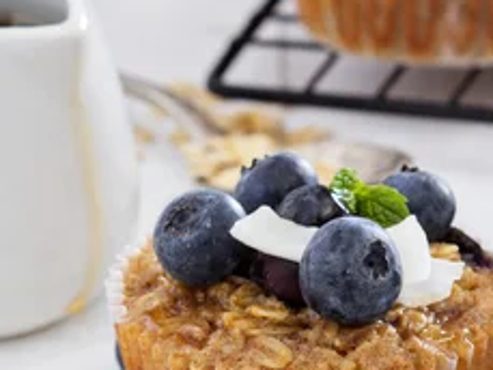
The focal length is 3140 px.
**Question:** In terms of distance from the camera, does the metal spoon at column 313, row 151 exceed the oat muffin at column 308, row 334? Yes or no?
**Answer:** Yes.

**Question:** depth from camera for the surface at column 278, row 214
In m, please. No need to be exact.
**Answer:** 0.51 metres.

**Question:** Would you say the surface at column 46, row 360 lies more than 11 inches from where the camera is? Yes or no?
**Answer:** Yes.

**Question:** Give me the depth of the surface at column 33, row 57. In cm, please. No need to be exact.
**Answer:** 54 centimetres.

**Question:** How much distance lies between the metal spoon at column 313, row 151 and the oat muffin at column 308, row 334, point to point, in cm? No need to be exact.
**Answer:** 12 centimetres.

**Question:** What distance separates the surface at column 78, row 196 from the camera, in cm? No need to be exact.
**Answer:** 55 centimetres.

